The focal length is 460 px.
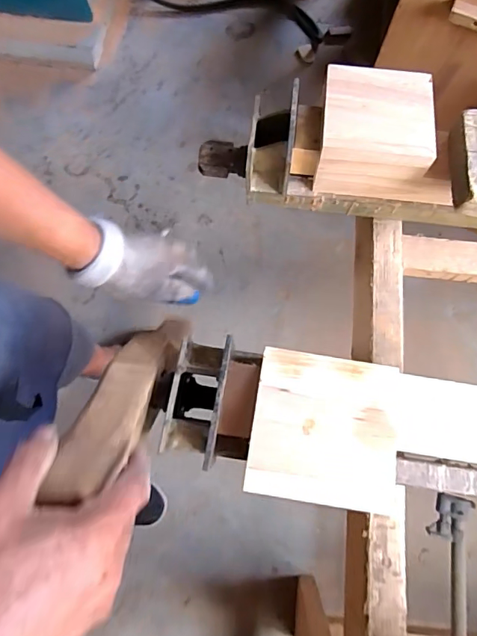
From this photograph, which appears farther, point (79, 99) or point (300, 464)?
point (79, 99)

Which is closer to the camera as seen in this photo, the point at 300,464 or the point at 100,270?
the point at 300,464

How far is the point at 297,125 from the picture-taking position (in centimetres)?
48.1

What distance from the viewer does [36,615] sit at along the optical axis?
12.29 inches

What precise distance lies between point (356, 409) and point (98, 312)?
106.0cm

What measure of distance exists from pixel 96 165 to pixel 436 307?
111.2 centimetres

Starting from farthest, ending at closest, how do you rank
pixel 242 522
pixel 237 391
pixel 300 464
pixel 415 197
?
pixel 242 522, pixel 415 197, pixel 237 391, pixel 300 464

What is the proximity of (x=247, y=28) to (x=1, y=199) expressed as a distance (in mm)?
1447

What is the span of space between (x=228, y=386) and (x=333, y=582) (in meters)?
0.907

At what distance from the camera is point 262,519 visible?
1224 mm

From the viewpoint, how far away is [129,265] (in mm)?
501

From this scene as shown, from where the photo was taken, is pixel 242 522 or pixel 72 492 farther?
pixel 242 522

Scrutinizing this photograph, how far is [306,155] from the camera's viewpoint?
0.490 metres

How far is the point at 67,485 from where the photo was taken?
0.359m

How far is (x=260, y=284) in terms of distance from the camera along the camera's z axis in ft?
4.503

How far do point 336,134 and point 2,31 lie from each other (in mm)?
1649

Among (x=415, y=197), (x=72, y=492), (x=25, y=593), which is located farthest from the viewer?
(x=415, y=197)

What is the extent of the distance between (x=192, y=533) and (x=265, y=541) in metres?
0.170

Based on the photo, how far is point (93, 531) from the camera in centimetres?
33.2

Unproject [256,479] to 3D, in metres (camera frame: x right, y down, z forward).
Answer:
(0.017, 0.113, 0.404)

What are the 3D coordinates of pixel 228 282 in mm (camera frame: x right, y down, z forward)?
(-23, -132, 1382)

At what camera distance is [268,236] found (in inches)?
52.46

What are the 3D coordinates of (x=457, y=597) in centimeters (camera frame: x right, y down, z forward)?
(39.3, 45.8, 93.9)
